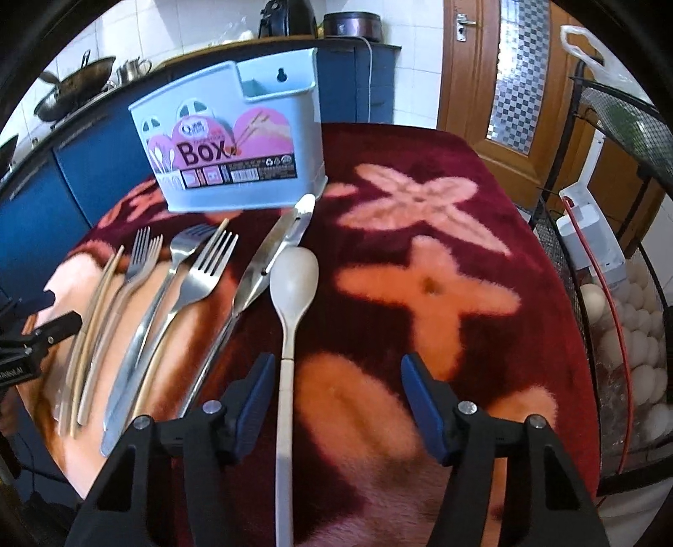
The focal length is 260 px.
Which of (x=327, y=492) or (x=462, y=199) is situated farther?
(x=462, y=199)

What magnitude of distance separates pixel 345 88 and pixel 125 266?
3.943 feet

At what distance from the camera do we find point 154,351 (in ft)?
0.402

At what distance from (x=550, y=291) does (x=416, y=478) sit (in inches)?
5.98

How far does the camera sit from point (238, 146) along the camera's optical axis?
7.01 inches

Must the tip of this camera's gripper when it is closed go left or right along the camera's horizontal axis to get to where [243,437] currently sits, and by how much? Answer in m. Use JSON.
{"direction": "left", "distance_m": 0.029}

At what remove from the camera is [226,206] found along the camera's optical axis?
228 mm

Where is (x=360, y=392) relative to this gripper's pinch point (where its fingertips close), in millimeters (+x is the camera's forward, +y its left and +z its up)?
(-20, -9, -9)

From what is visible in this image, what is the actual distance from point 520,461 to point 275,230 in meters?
0.184

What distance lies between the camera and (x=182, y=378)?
11.5cm

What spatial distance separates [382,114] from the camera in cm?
121.8

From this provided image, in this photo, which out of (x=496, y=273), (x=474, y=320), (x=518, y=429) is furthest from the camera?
(x=496, y=273)

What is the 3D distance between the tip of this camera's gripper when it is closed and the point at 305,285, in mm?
46

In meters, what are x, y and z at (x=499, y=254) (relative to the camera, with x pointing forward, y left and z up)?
(0.164, -0.121, 0.028)

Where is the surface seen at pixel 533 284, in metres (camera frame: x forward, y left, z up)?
(0.141, -0.136, 0.005)

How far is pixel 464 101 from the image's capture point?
95.4 cm

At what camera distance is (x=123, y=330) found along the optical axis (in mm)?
133

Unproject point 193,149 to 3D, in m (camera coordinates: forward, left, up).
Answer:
(0.178, 0.129, 0.128)

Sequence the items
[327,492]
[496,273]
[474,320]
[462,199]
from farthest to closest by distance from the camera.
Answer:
[462,199], [496,273], [474,320], [327,492]

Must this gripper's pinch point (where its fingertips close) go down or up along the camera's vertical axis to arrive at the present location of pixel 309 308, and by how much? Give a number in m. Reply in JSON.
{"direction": "up", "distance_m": 0.028}

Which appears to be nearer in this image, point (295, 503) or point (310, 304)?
point (295, 503)

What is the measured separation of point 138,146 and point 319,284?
738 mm

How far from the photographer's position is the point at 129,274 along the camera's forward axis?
0.169 metres

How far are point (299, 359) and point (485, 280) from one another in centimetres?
12.2

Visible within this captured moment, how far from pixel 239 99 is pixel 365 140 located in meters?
0.229

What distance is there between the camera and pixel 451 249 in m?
0.167

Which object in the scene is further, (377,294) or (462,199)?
(462,199)
